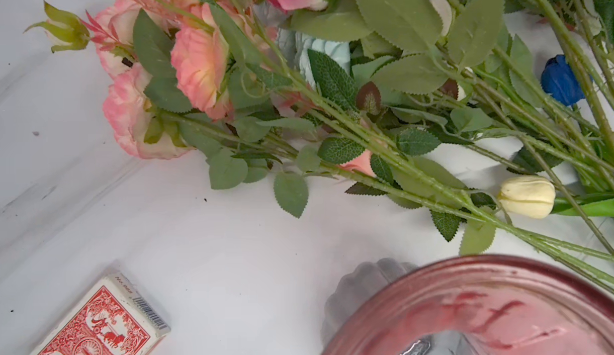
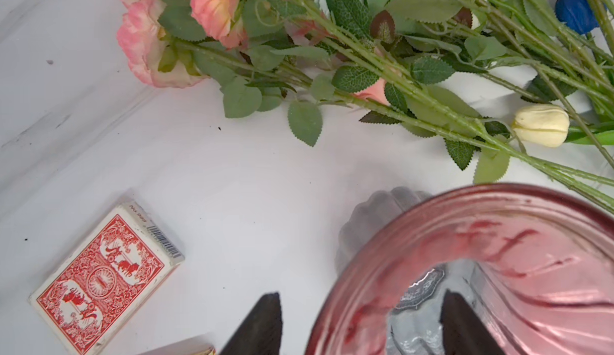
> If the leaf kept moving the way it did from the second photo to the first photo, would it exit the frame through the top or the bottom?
the bottom
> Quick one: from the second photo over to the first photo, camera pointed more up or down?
up
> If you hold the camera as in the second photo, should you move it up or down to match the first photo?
up
